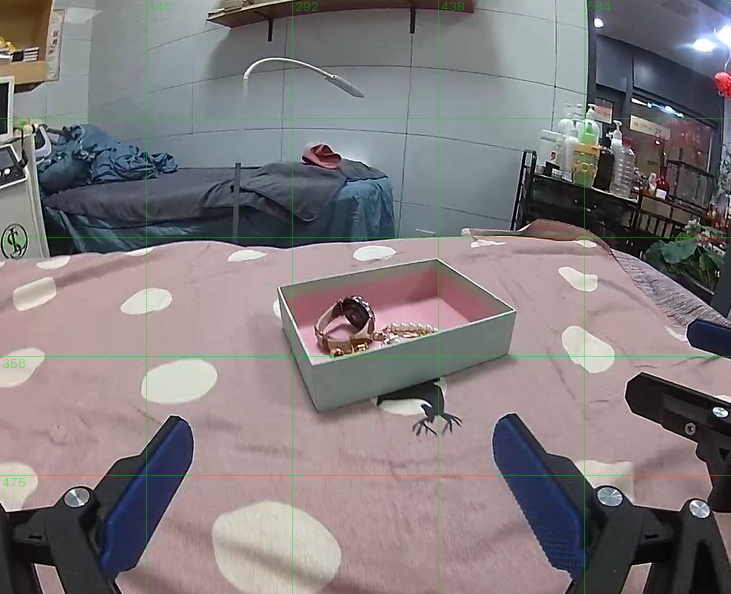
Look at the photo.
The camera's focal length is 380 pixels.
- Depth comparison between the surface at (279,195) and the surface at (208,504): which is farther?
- The surface at (279,195)
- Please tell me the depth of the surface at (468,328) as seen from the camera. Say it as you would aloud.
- Three hundred thirteen millimetres
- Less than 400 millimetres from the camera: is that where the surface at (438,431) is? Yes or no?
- Yes
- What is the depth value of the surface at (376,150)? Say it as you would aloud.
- One thousand five hundred twenty-four millimetres
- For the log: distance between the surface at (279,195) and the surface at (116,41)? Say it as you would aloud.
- Two thousand one hundred seventy-nine millimetres
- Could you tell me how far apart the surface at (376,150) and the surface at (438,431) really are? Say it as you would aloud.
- One thousand four hundred fifty-five millimetres
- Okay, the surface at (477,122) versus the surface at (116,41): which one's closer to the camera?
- The surface at (477,122)
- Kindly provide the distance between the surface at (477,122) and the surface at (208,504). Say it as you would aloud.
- One thousand five hundred twenty-six millimetres
